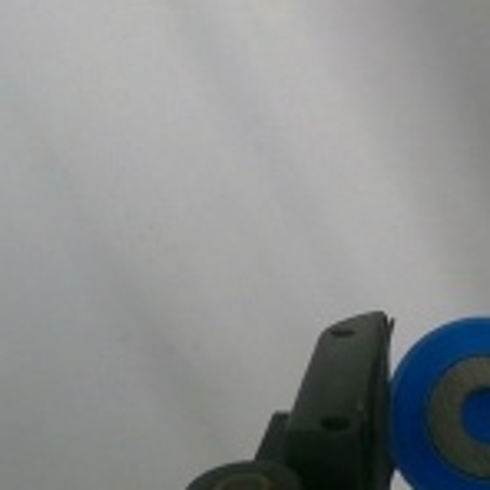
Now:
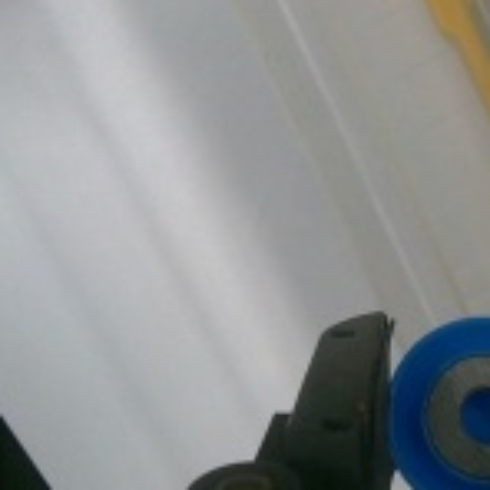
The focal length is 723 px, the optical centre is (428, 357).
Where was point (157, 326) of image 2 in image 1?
[161, 143]
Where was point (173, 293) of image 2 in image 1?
[190, 70]
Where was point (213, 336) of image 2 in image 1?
[274, 160]
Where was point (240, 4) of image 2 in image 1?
out of view
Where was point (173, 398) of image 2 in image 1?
[201, 295]
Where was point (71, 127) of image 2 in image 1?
out of view
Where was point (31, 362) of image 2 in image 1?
out of view
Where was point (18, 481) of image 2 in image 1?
out of view
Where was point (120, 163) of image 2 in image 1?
out of view
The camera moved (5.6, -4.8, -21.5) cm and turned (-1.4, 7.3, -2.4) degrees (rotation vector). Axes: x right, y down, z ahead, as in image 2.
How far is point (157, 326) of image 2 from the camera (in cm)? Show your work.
Match in image 1: (161, 143)
Lens distortion: small
With the camera's turn undone = (161, 143) rotated by (1.4, -7.3, 2.4) degrees = (58, 97)
Shift in y = 97 − 326 = -229 px
Pixels from centre = 97 − 357 = -260 px
Depth = (focal length × move down − pixels from centre × move ahead) / shift = (723 × (-4.8) − (-260) × (-21.5)) / (-229) = (-3470.4 − 5590) / (-229) = -9060.4 / (-229) = 39.6 cm
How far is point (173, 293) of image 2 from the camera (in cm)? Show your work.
Match in image 1: (190, 70)
Lens distortion: small
With the camera's turn undone = (190, 70) rotated by (1.4, -7.3, 2.4) degrees = (93, 21)
Shift in y = 21 − 293 = -272 px
Pixels from centre = 21 − 357 = -336 px
Depth = (focal length × move down − pixels from centre × move ahead) / shift = (723 × (-4.8) − (-336) × (-21.5)) / (-272) = (-3470.4 − 7224) / (-272) = -10694.4 / (-272) = 39.3 cm
